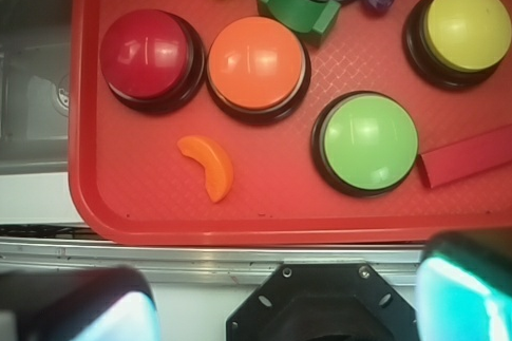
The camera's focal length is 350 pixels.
Q1. Report the point-to-point distance between the red tray at pixel 108,212 and the orange crescent at pixel 209,167. Report lengths in centimeters. Digits only.
A1. 9.3

Q2. Confirm or deny: the green button at pixel 368,143 is wider than 10 centimetres.
A2. nope

Q3. In this picture, how far from the camera is the grey sink in centimeters? Digits only.
A3. 30.5

Q4. Find the distance between the red button at pixel 151,59 and the green button at pixel 368,143. Report lengths in centimeters. Digits only.
A4. 17.2

Q5. What's the distance from my viewpoint to the orange button at pixel 257,68 in centimeters? Digits only.
A5. 25.6

